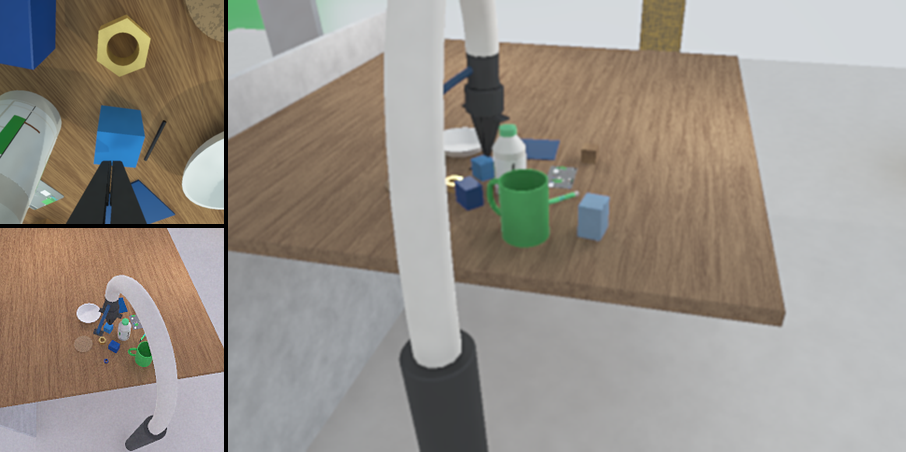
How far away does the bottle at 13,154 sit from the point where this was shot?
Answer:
Roughly 111 millimeters.
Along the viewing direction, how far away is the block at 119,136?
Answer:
Depth: 136 millimeters.
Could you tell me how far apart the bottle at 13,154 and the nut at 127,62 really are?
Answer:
Around 91 millimeters, point to point.
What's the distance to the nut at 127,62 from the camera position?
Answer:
Depth: 129 millimeters.
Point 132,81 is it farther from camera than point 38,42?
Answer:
Yes.
